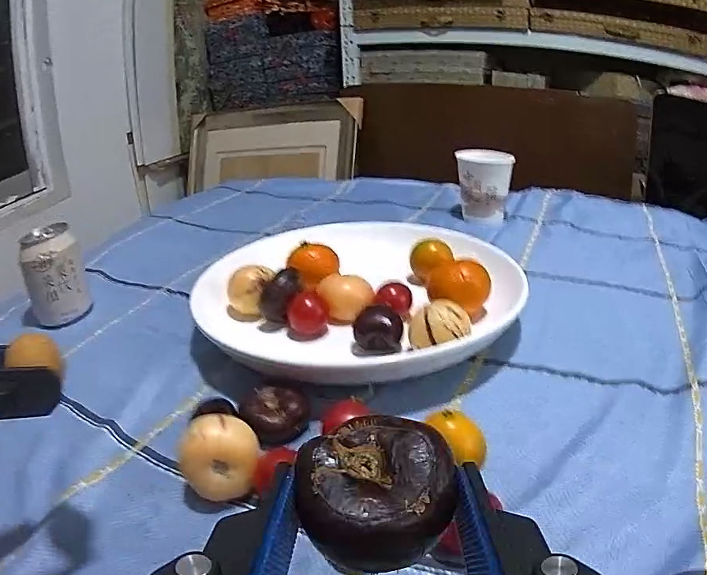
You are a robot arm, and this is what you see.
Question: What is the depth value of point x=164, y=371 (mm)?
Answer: Estimated at 334 mm.

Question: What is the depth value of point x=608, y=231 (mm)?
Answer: Estimated at 561 mm.

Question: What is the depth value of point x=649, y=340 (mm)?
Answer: Estimated at 331 mm.

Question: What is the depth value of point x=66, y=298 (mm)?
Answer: Estimated at 411 mm.

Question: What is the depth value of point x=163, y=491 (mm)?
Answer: Estimated at 228 mm.

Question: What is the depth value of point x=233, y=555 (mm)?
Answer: Estimated at 79 mm.

